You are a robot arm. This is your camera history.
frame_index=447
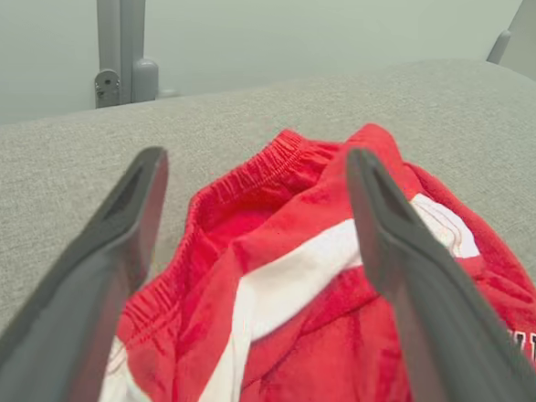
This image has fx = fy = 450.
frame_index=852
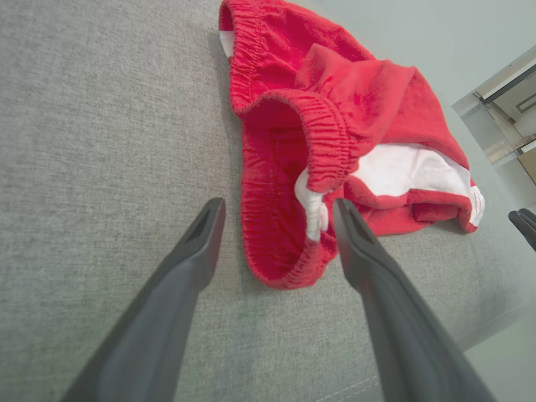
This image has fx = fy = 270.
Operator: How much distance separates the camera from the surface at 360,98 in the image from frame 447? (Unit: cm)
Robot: approx. 41.0 cm
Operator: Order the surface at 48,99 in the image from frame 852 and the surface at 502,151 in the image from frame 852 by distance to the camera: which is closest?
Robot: the surface at 48,99 in the image from frame 852
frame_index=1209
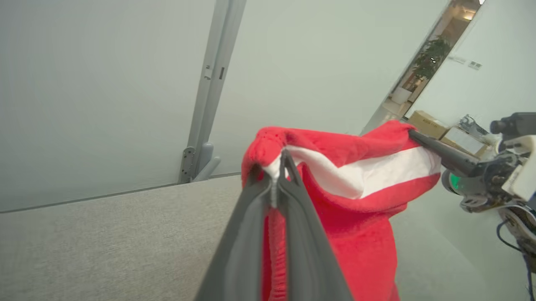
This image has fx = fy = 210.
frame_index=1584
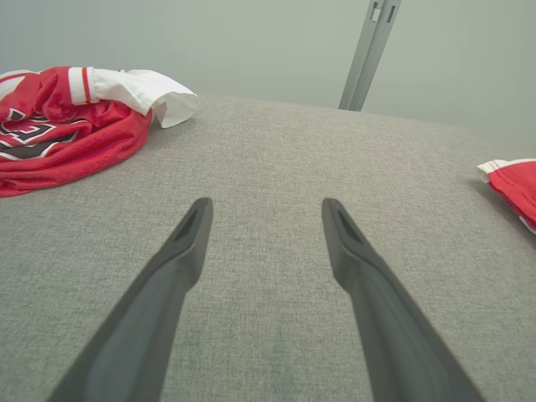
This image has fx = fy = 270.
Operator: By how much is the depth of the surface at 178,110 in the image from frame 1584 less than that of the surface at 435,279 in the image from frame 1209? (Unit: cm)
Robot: 10.3 cm
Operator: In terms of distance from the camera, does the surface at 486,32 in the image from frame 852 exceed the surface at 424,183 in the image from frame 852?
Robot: yes
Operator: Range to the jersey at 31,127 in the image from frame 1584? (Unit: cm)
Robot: approx. 20.1 cm
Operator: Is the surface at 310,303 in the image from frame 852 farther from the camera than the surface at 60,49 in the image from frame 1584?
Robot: no
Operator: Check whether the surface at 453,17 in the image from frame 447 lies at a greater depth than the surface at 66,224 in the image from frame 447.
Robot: yes
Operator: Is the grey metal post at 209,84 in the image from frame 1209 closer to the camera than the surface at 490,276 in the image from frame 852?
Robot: no
